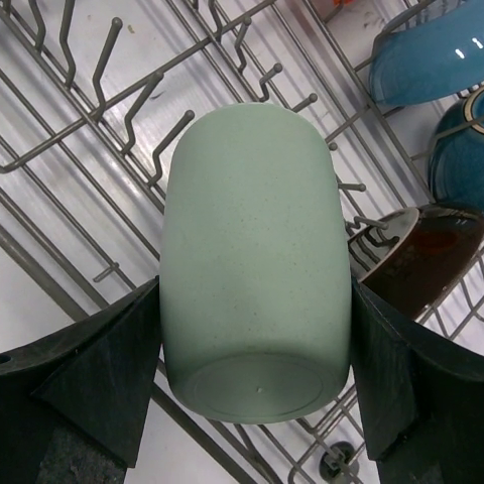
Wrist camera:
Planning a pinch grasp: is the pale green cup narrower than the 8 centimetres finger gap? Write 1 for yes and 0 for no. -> 1
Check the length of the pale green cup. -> around 11.6 centimetres
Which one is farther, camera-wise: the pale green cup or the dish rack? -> the dish rack
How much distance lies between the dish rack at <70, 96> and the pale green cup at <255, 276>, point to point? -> around 21.4 centimetres
